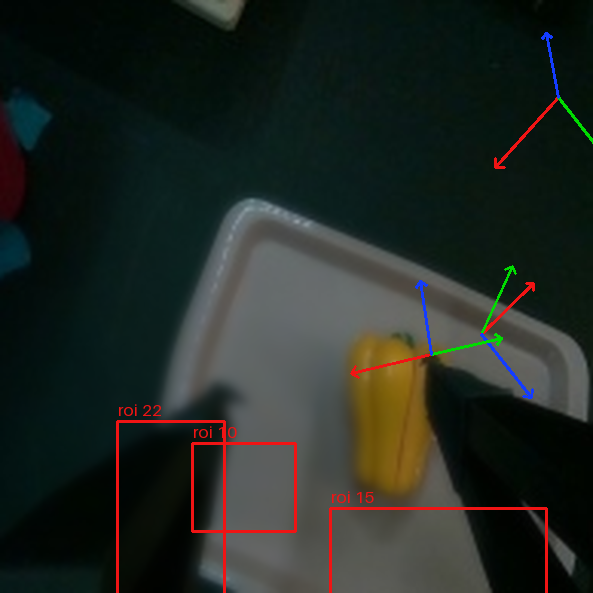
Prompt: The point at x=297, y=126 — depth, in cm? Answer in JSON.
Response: {"answer_cm": 27.8}

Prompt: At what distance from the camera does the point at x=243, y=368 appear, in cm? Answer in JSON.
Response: {"answer_cm": 25.5}

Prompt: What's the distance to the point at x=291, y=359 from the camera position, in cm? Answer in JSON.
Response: {"answer_cm": 25.8}

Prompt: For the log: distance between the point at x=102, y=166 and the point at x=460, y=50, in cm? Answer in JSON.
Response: {"answer_cm": 21.5}

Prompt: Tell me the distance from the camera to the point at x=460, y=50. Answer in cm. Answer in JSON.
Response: {"answer_cm": 29.1}

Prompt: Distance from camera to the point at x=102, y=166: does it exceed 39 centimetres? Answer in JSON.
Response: {"answer": false}

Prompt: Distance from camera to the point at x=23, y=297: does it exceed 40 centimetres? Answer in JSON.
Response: {"answer": false}

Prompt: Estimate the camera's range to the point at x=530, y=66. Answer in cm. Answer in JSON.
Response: {"answer_cm": 29.1}

